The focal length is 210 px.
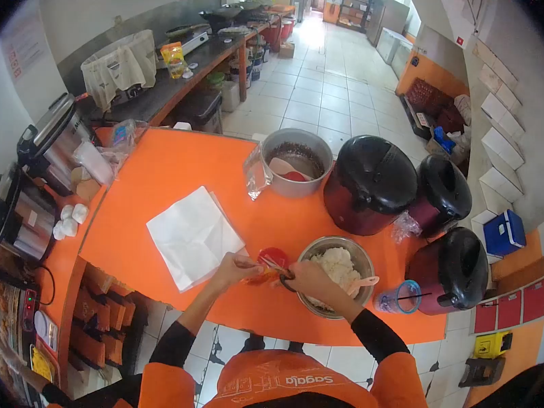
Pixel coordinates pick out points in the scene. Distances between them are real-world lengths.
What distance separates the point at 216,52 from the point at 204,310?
194.2 cm

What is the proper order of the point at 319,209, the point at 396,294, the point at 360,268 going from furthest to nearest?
the point at 319,209 → the point at 360,268 → the point at 396,294

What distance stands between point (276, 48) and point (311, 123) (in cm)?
187.9

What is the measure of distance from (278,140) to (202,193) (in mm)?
333

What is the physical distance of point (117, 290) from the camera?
887 mm

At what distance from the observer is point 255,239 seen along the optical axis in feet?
2.313

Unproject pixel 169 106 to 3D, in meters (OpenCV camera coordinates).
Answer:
(-0.589, -0.564, 0.998)

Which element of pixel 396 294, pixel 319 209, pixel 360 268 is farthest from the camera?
pixel 319 209

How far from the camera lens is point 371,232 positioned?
26.57 inches

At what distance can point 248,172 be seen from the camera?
693 millimetres

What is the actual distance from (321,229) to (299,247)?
102 mm

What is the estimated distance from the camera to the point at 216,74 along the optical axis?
6.429 feet

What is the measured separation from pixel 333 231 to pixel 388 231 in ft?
0.704

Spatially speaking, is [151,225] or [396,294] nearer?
[396,294]

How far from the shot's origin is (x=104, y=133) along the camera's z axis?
82.1 cm

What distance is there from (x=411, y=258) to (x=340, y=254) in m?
0.420

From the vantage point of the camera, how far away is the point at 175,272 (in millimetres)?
565

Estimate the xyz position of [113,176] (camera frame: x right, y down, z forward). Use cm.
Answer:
(-65.1, -11.6, 66.9)

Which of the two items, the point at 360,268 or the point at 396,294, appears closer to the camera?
the point at 396,294

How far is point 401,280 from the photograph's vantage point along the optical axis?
0.600 metres

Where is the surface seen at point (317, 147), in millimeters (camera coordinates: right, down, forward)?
(164, -206, 725)

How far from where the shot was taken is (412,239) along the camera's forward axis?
696 millimetres
